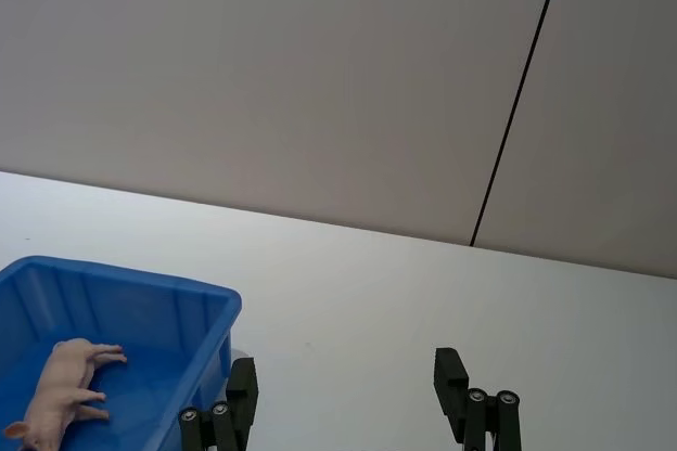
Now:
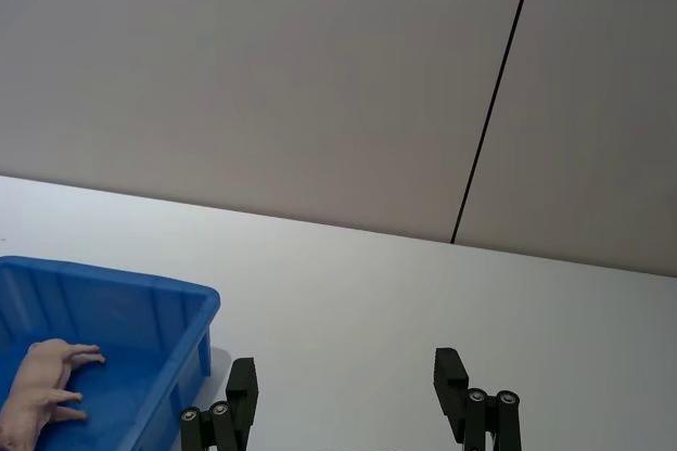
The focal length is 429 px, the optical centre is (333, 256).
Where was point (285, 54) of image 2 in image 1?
[306, 56]
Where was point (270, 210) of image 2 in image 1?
[288, 212]
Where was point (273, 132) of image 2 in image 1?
[293, 134]
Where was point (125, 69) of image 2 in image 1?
[146, 71]
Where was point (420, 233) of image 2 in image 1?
[438, 236]
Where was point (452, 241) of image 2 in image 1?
[472, 243]
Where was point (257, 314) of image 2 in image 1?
[276, 316]
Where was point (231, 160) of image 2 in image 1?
[250, 162]
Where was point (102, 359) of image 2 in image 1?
[124, 359]
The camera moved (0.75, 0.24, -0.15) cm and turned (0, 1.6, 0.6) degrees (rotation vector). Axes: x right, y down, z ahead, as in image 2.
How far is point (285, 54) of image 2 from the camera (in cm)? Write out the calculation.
Match in image 1: (306, 56)
Lens distortion: small
Corrected for the turn = (306, 56) rotated by (0, -1.6, -0.6) degrees = (292, 56)
Disparity in x = 292 − 285 = 7 px, too small to triangulate
Depth ≈ 46.1 cm
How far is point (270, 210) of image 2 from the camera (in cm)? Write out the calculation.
Match in image 1: (288, 212)
Lens distortion: small
Corrected for the turn = (288, 212) rotated by (0, -1.6, -0.6) degrees = (275, 212)
Disparity in x = 275 − 270 = 5 px, too small to triangulate
Depth ≈ 57.4 cm
